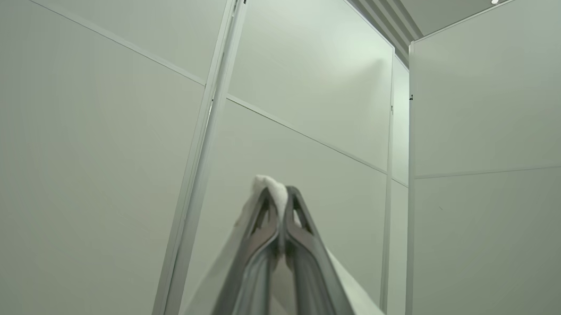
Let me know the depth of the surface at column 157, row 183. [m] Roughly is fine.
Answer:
0.62 meters
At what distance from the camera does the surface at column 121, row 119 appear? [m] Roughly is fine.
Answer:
0.61 meters
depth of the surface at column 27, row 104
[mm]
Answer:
517 millimeters
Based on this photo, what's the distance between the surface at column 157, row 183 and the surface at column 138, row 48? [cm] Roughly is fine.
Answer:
32 centimeters
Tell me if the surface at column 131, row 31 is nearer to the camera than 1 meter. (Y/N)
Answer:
Y
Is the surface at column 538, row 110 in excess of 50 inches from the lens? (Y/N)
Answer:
N
